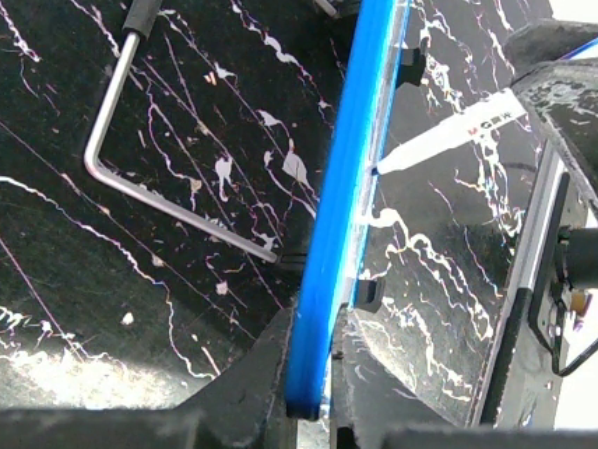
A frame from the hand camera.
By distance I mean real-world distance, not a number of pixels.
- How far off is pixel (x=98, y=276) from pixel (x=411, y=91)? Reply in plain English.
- 26.0 cm
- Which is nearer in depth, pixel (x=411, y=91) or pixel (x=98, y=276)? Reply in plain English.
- That would be pixel (x=98, y=276).
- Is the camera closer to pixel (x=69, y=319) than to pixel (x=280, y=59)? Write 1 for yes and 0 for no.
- 1
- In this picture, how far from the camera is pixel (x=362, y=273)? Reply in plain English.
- The depth is 33.0 cm.
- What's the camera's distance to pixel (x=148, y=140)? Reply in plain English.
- Approximately 23.5 cm.
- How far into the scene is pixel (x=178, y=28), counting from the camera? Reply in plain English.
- The camera is 25.0 cm from pixel (x=178, y=28).
